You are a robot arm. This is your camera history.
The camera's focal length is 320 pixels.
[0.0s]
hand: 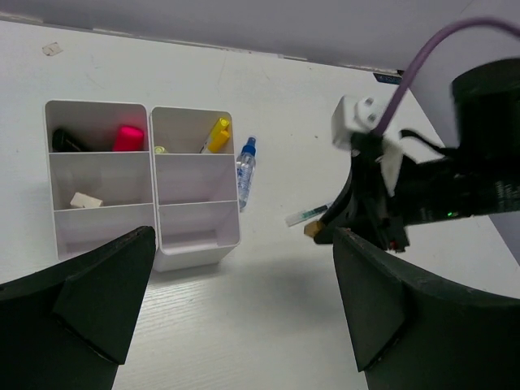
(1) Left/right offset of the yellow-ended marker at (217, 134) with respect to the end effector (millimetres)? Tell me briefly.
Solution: Roughly 41 millimeters to the left for the yellow-ended marker at (217, 134).
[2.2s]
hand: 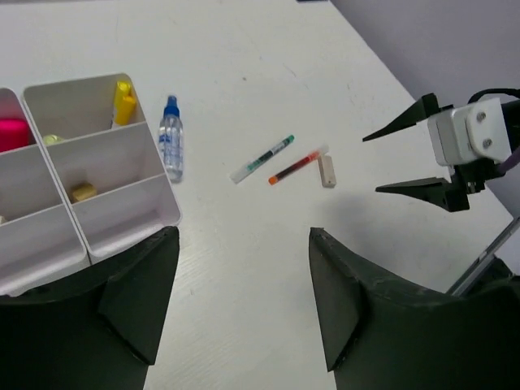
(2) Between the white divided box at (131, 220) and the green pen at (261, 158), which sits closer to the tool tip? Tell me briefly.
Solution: The white divided box.
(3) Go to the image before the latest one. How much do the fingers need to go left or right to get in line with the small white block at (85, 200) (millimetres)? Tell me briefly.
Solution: Maybe 179 millimeters to the left.
